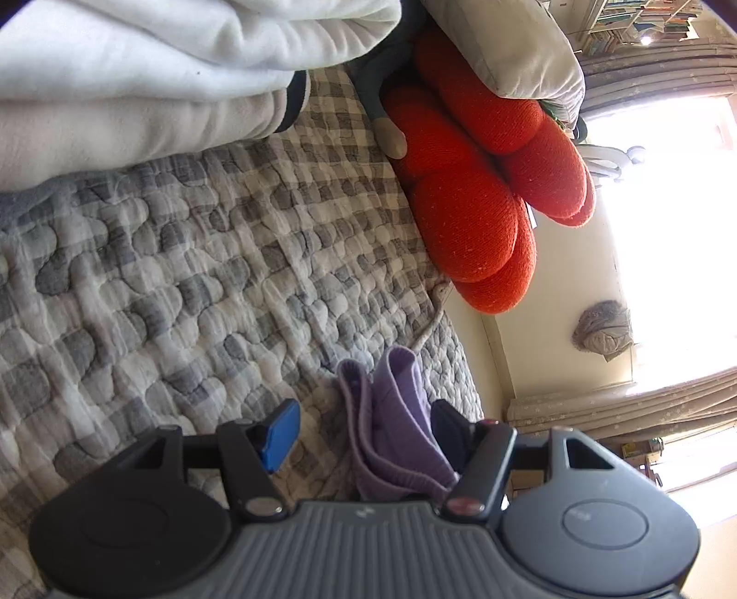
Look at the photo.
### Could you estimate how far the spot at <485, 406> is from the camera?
~1.957 m

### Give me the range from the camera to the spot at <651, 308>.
~1.755 m

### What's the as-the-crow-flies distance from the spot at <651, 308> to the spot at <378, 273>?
~2.451 m

